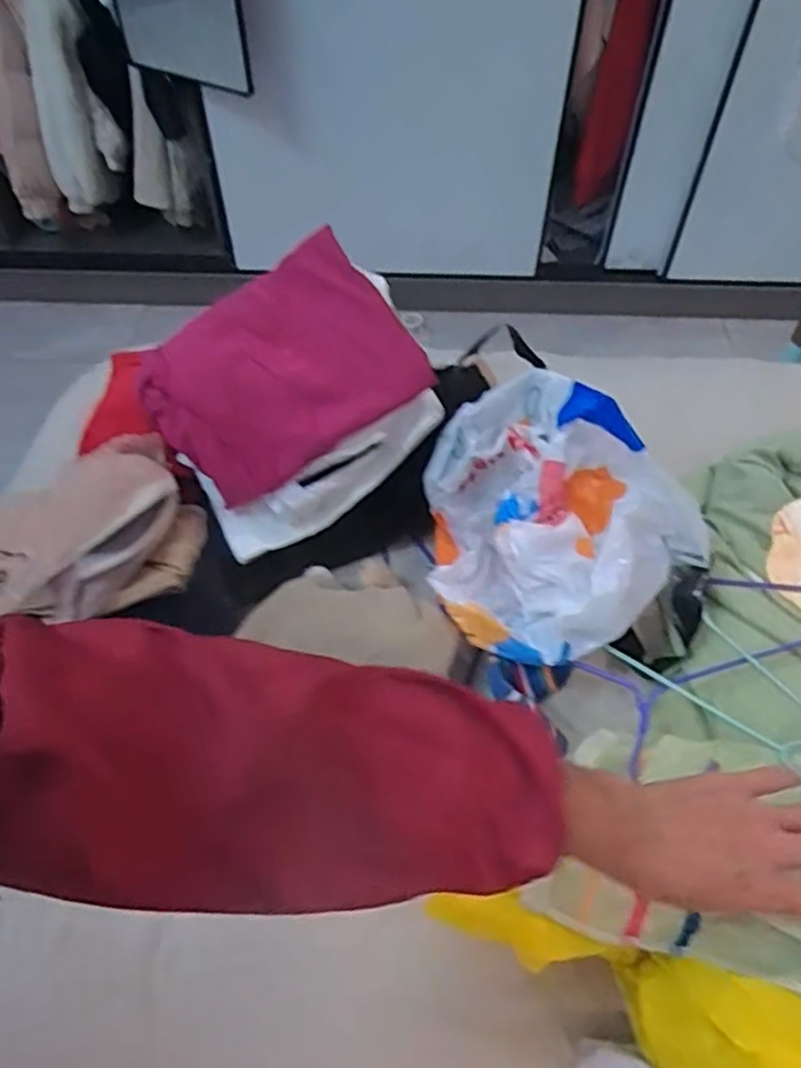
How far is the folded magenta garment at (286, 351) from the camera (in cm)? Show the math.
Opposite edges: (173, 450), (390, 298)
Physical size ≈ 25.1 cm
Size in the image = √((390 − 173)² + (450 − 298)²) = 265 px
Focal length ≈ 720 px
Depth = focal length × physical size ÷ size in the image = 720 × 25.1 ÷ 265 = 68.2 cm
